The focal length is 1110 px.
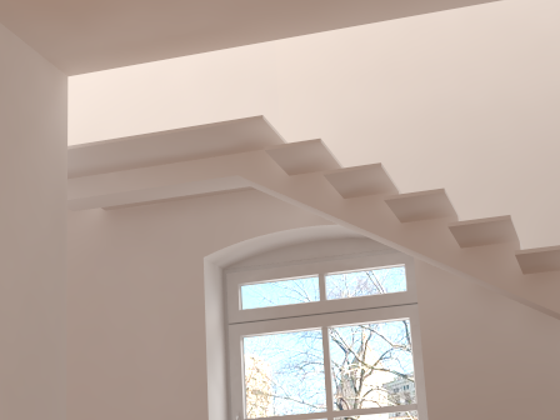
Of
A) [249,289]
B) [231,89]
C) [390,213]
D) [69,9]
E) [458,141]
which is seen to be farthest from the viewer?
[249,289]

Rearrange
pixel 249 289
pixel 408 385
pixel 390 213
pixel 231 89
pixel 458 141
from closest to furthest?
pixel 390 213 → pixel 458 141 → pixel 231 89 → pixel 408 385 → pixel 249 289

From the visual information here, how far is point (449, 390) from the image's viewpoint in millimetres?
6199

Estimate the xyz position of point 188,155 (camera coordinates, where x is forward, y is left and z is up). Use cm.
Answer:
(621, 51, 30)

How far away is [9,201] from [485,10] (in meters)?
3.16

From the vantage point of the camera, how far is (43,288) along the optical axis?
5447 millimetres

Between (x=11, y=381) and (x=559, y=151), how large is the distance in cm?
331

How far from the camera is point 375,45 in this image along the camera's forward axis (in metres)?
6.88

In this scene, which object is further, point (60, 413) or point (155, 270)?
point (155, 270)

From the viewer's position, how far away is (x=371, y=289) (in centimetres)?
866

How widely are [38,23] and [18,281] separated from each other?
1.26m

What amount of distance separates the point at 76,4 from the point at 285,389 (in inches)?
168

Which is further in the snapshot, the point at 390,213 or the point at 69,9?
the point at 390,213

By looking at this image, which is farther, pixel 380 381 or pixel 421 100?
pixel 380 381

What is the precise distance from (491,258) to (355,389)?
10.2 ft

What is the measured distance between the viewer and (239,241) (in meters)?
6.80

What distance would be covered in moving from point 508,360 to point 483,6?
7.09 feet

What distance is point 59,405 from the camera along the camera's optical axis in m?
5.45

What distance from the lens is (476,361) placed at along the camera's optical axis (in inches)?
244

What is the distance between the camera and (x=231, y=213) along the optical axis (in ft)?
22.5

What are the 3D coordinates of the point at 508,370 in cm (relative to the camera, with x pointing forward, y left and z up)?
(613, -127, -89)

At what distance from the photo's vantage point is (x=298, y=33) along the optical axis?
5.65 m

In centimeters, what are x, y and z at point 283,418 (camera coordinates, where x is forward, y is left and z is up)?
(678, -2, -127)
